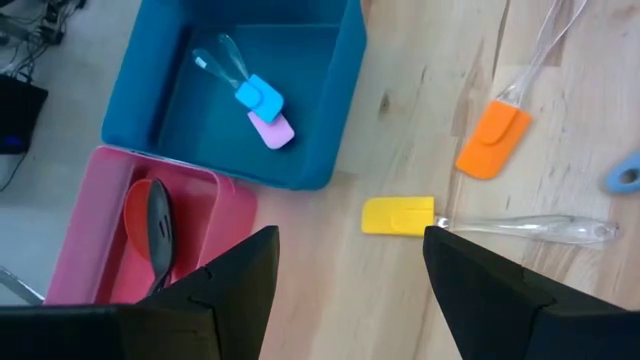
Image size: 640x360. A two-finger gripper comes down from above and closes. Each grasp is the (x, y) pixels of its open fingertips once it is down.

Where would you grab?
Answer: [[249, 132], [293, 91]]

